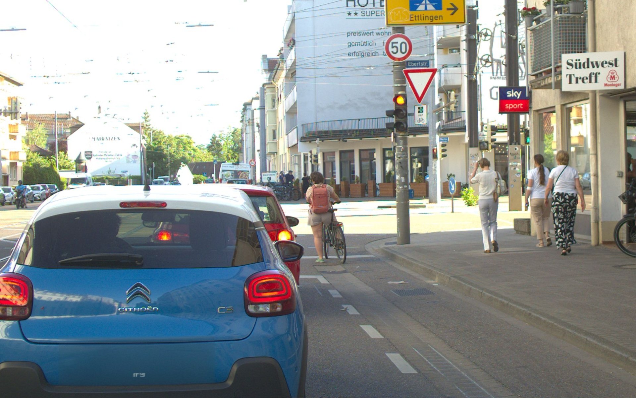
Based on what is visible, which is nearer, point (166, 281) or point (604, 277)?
point (166, 281)

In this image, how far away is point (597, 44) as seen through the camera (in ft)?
64.4

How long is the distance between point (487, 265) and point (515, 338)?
22.3 feet

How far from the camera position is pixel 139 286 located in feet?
18.0

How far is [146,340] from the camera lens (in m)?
5.42

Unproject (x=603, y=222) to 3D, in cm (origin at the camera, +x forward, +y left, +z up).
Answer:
(1952, -495, -47)

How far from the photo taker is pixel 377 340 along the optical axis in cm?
1095

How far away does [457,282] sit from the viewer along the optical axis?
15.7m

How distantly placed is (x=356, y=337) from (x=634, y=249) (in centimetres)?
761

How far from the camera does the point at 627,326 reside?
10520mm

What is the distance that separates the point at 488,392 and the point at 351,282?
358 inches

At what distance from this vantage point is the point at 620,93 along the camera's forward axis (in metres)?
19.0

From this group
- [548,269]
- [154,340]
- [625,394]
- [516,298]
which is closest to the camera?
[154,340]

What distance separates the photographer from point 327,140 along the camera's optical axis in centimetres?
7232

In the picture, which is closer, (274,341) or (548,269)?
(274,341)

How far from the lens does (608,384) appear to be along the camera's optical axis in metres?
8.36

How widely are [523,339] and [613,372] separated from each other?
1.91 meters

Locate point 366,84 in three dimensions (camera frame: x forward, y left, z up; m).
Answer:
(74.69, -3.31, 7.22)

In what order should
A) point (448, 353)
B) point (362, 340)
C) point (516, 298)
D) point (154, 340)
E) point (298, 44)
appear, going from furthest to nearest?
point (298, 44) > point (516, 298) > point (362, 340) > point (448, 353) > point (154, 340)

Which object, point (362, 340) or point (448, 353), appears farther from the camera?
point (362, 340)

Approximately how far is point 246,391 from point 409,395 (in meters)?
2.92

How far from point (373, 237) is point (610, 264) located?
38.0 ft

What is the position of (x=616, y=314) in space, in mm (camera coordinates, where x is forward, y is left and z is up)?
(11268, -2988, -1181)
